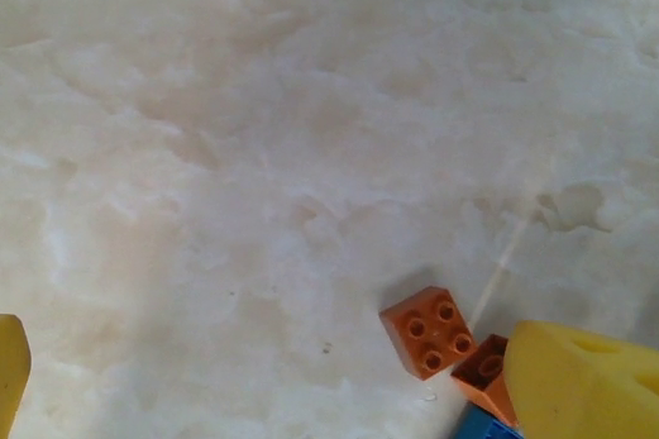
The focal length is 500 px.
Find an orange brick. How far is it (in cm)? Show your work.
Pixel: (431, 330)
Endpoints: (395, 349), (461, 316)
Apparent size = √((461 − 395)² + (349 − 316)²) = 74 px
Real size ≈ 3.5 cm
Depth = focal length × real size ÷ apparent size = 500 × 3.5 ÷ 74 = 23.6 cm
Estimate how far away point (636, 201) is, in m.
0.274
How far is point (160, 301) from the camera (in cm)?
24.0
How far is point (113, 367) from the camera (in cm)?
23.3
